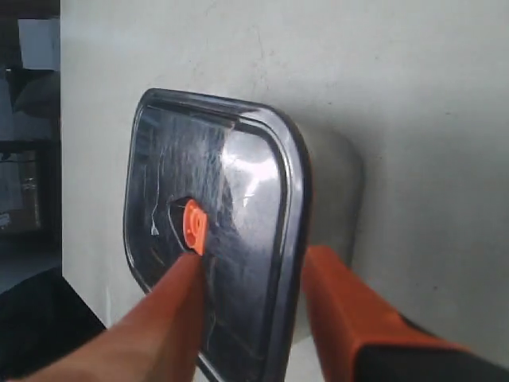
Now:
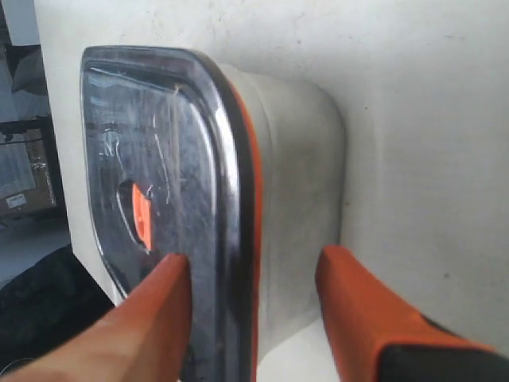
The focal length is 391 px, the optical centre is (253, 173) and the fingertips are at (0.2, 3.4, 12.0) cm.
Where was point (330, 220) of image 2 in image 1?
[345, 242]
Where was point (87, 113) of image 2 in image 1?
[139, 141]
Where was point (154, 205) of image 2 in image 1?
[213, 218]
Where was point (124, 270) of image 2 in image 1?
[160, 275]
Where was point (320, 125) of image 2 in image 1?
[347, 167]
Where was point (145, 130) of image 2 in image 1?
[214, 159]
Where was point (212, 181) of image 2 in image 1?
[277, 202]
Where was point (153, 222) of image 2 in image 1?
[208, 231]
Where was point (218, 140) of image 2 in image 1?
[288, 171]
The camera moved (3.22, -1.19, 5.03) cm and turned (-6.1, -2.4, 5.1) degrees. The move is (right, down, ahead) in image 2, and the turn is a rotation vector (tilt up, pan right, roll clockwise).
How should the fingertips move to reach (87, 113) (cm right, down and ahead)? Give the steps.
Same point in image 1: (139, 141)
Lens distortion: small
Corrected for the turn = (139, 141) rotated by (6.1, 2.4, -5.1) degrees = (151, 109)
Shift in x = 151 - 87 = 64 px
Pixels from centre = 151 - 253 = -102 px
Depth = (focal length * move right - pixels from centre * move ahead) / shift = (391 * 3.22 - (-102) * 5.03) / 64 = (1259.02 - (-513.06)) / 64 = 1772.08 / 64 = 27.7 cm
Right of the camera = (x - centre x) * depth / focal length = (87 - 253) * 27.7 / 391 = -11.8 cm
Down from the camera = (y - centre y) * depth / focal length = (113 - 173) * 27.7 / 391 = -4.3 cm
From the fingertips = (right, down, depth) - fingertips = (-11.8, -4.3, 27.7) - (0.2, 3.4, 12.0) = (-12.0, -7.7, 15.7) cm
Would the fingertips close on that exact spot? no
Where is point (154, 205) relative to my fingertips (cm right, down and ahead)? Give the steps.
Same point in image 1: (213, 218)
Lens distortion: small
Corrected for the turn = (213, 218) rotated by (6.1, 2.4, -5.1) degrees = (232, 179)
Shift in x = 232 - 154 = 78 px
Pixels from centre = 232 - 253 = -21 px
Depth = (focal length * move right - pixels from centre * move ahead) / shift = (391 * 3.22 - (-21) * 5.03) / 78 = (1259.02 - (-105.63)) / 78 = 1364.65 / 78 = 17.5 cm
Right of the camera = (x - centre x) * depth / focal length = (154 - 253) * 17.5 / 391 = -4.4 cm
Down from the camera = (y - centre y) * depth / focal length = (205 - 173) * 17.5 / 391 = 1.4 cm
From the fingertips = (right, down, depth) - fingertips = (-4.4, 1.4, 17.5) - (0.2, 3.4, 12.0) = (-4.6, -2.0, 5.5) cm
Would the fingertips close on that exact spot? no
